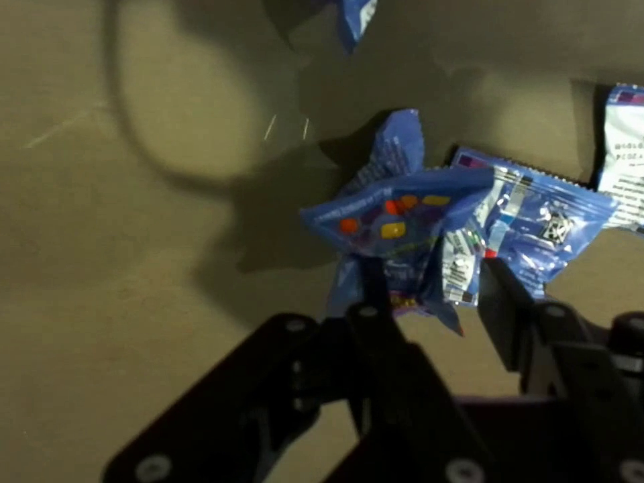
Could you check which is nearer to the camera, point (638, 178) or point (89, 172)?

Point (638, 178).

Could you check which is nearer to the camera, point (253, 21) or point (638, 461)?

Point (638, 461).

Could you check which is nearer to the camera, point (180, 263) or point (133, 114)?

Point (133, 114).

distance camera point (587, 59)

19.0 cm.

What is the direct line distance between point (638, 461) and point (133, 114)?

20.7 cm.

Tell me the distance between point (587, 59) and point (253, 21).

13.1 cm.

